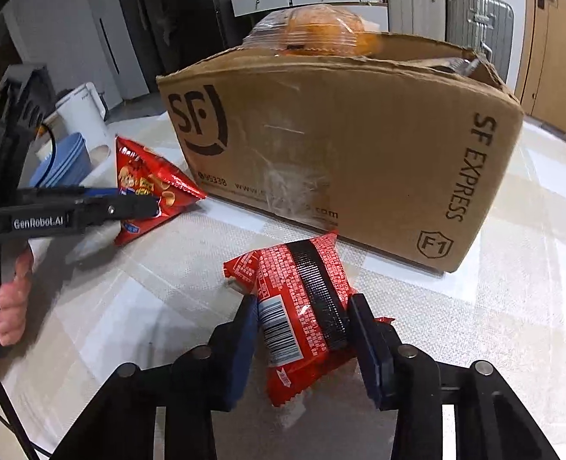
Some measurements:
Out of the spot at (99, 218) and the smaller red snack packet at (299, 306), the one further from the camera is the spot at (99, 218).
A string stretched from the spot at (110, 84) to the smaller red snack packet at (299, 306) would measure 414.9 cm.
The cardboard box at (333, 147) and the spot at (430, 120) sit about 5.2 cm from each other.
